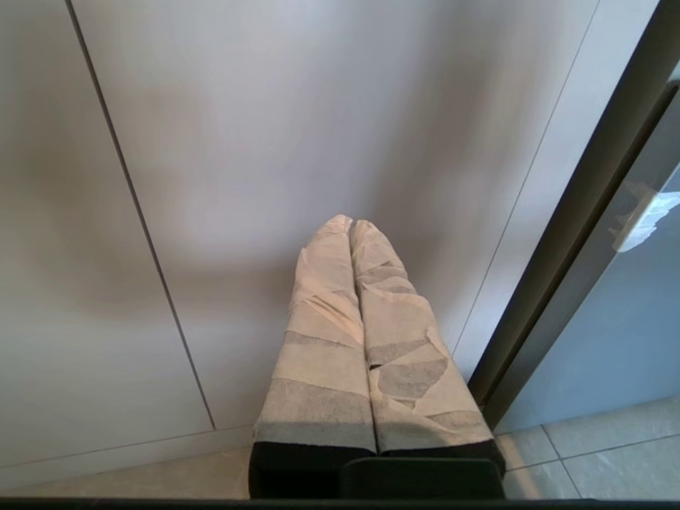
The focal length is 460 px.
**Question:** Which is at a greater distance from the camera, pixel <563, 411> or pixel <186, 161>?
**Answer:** Pixel <563, 411>

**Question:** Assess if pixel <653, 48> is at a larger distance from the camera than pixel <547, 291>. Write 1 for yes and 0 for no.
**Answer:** 0

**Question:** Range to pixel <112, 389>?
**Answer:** Around 70.2 cm

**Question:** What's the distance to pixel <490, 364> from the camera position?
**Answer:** Around 97.6 cm

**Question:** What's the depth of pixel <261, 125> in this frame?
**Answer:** Around 43.8 cm

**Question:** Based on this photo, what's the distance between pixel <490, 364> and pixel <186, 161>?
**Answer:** Around 77.1 cm

